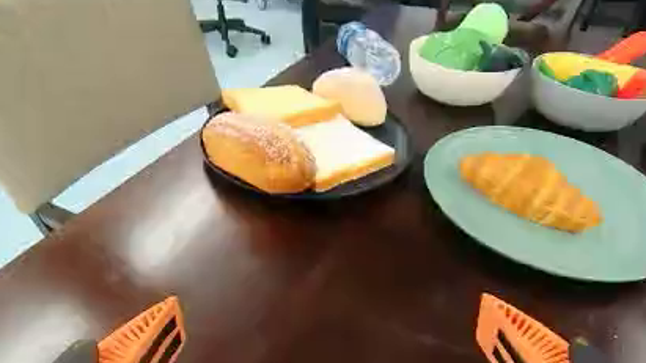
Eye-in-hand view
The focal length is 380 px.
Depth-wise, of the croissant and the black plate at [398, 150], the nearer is the croissant.
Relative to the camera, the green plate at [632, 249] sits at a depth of 0.35 m.
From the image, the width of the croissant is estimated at 0.06 m.
